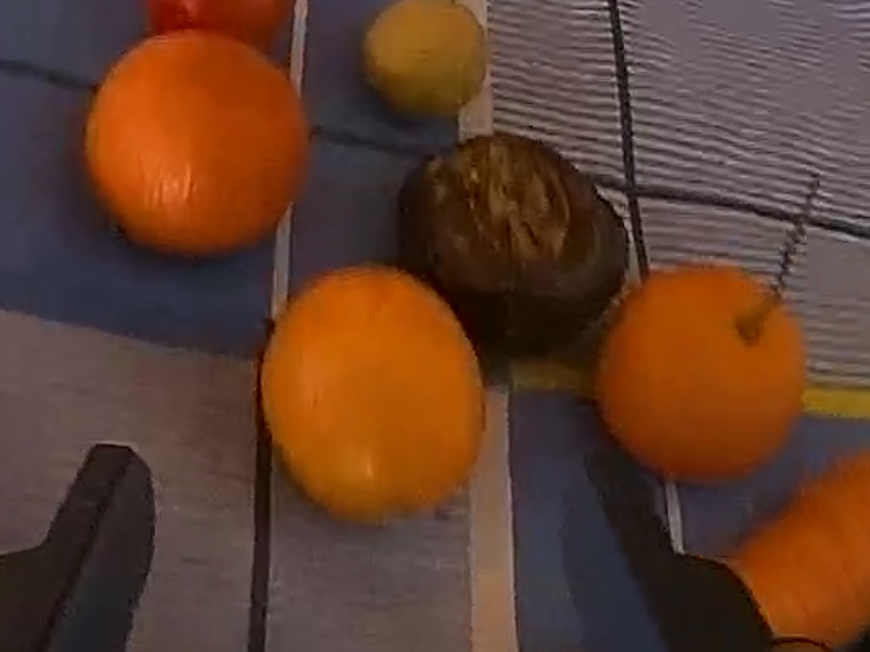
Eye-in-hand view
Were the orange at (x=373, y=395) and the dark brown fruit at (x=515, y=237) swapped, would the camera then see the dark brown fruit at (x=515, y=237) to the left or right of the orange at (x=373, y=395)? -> left
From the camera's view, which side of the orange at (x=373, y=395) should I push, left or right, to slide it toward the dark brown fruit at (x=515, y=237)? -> left
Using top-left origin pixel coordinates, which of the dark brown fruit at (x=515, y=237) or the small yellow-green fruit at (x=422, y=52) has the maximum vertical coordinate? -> the dark brown fruit
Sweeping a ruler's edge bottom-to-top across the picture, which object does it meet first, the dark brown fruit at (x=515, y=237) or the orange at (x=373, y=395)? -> the orange
